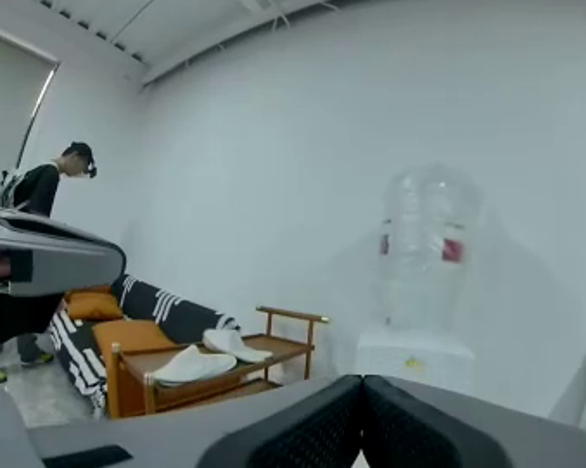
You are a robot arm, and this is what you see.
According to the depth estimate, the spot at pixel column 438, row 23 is 1.065 m from the camera.
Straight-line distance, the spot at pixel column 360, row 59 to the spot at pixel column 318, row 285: 1.280 m.
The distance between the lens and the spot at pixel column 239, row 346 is 0.889 m.
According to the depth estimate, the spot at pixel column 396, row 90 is 1.145 m from the camera.
